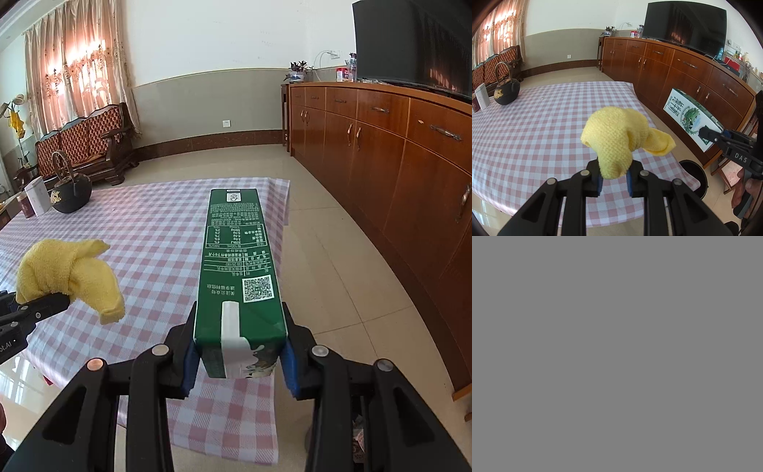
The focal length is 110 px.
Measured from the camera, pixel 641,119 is 111mm away.
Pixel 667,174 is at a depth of 192mm.
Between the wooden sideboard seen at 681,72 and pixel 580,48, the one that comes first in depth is the wooden sideboard seen at 681,72.
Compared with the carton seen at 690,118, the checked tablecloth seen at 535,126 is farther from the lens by 83mm.
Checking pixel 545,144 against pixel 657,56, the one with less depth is pixel 545,144.
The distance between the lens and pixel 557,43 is 1675mm.
